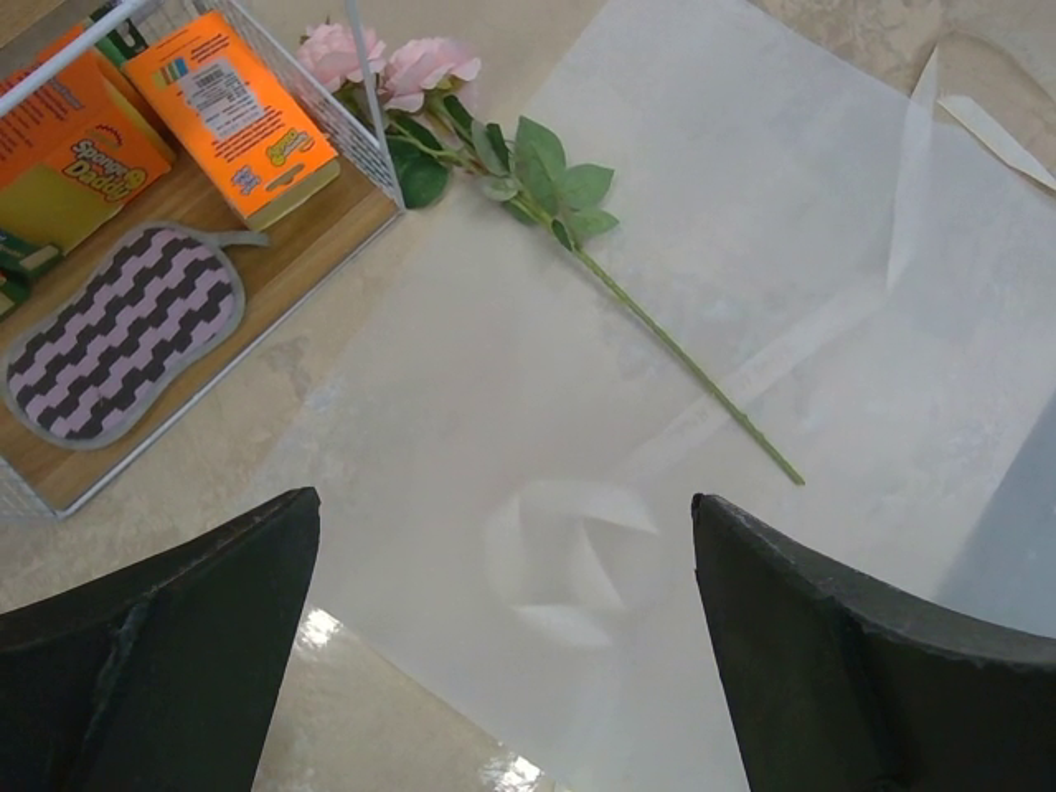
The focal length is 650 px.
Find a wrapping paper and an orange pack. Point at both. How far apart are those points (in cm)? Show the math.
Wrapping paper: pixel (504, 446), depth ≈ 43.7 cm
Orange pack: pixel (210, 89), depth ≈ 39.7 cm
Difference across the image ≈ 28.9 cm
Depth difference = 43.7 − 39.7 = 4.0 cm
Total distance = √(difference across the image² + depth difference²) = √(28.9² + 4.0²) = 29.2 cm
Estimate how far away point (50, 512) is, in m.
0.39
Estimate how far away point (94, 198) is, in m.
0.40
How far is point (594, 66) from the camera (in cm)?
49.4
